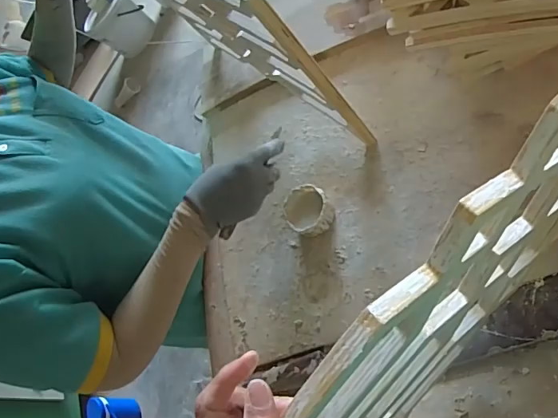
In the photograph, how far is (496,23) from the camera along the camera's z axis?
528 mm

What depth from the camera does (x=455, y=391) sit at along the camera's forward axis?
0.513 meters

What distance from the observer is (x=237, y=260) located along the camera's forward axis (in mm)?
750

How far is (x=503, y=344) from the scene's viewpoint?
19.59 inches

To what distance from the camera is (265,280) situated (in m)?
0.703

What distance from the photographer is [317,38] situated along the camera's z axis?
78.5 cm

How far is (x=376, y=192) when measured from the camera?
0.657 m

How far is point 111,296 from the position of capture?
62.4cm

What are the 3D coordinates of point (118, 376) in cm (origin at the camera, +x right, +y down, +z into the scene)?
(-22.8, 19.6, 60.4)

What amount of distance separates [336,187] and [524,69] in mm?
303

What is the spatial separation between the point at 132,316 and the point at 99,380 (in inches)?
3.62

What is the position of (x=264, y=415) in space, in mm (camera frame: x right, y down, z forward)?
(-14, 116, 271)

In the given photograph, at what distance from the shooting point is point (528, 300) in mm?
501

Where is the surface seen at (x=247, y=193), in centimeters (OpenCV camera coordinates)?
(-4.1, -2.1, 62.9)
